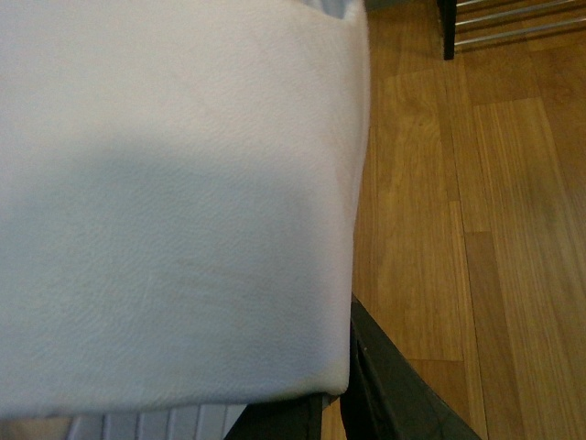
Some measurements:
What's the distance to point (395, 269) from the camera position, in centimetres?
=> 56 cm.
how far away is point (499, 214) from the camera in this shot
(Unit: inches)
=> 21 in.
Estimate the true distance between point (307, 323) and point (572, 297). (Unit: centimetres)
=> 54 cm.
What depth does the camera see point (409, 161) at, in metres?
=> 0.63 m.
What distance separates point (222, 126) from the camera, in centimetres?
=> 6 cm.
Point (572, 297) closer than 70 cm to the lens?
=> Yes.
